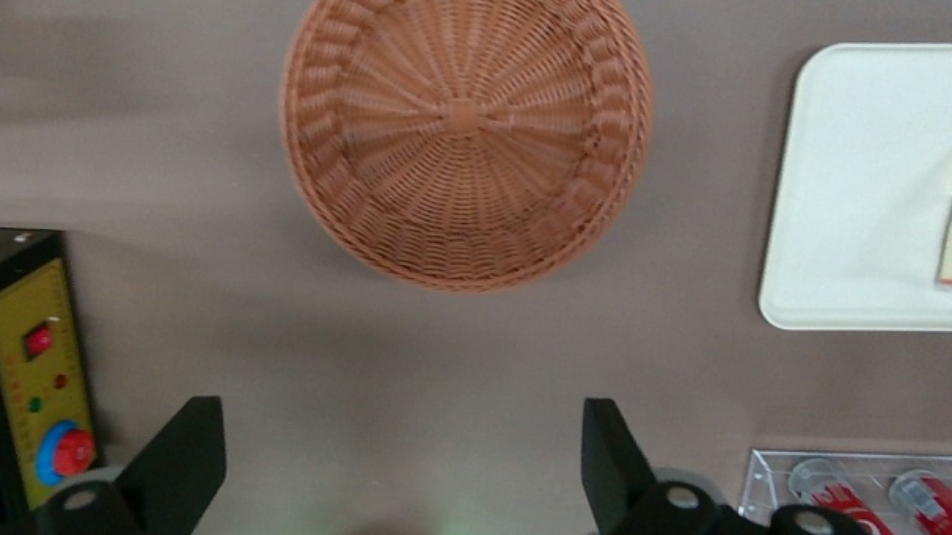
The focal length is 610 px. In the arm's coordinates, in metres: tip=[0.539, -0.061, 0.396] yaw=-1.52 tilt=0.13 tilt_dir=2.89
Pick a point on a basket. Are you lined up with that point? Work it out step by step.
Basket: at (468, 90)
Where the gripper would land: (453, 147)
Error right in the image ~ 0.013 m
Error up in the image ~ 0.048 m
Image right, in the arm's axes = (cos(yaw), sin(yaw)) = (cos(-1.52), sin(-1.52)) = (0.051, -0.999)
Image up, in the arm's axes = (-sin(yaw), cos(yaw)) = (0.999, 0.051)
Move = error right * image right + error up * image up = 0.013 * (0.051, -0.999) + 0.048 * (0.999, 0.051) = (0.049, -0.011) m
Target = tip + move = (0.539, -0.061) + (0.049, -0.011) = (0.588, -0.072) m
Distance to move = sqrt(0.049**2 + (-0.011)**2) = 0.050 m
Lined up (within 0.02 m)? 0.050 >= 0.02, so no
